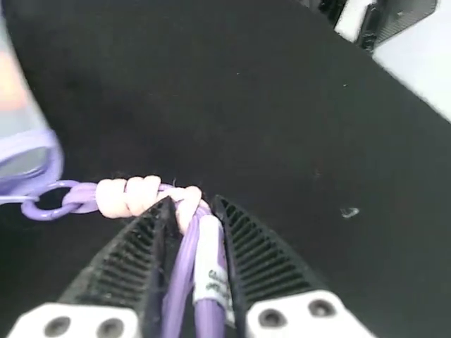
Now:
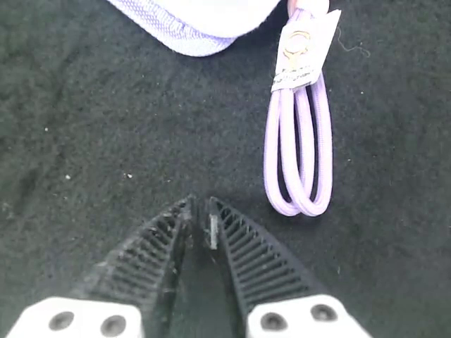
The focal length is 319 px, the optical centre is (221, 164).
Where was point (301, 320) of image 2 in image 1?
on the gripper
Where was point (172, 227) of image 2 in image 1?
on the gripper
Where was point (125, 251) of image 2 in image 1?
on the gripper
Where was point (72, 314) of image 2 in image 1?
on the gripper
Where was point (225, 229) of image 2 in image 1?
on the gripper
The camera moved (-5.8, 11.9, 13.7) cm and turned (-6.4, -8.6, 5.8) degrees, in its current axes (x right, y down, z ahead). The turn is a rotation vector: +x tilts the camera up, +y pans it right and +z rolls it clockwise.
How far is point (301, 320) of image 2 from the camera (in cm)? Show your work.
In image 1: it moves with the camera, so can't triangulate
Estimated depth ≈ 7.6 cm
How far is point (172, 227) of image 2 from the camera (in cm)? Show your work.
In image 1: it moves with the camera, so can't triangulate
Estimated depth ≈ 11.5 cm
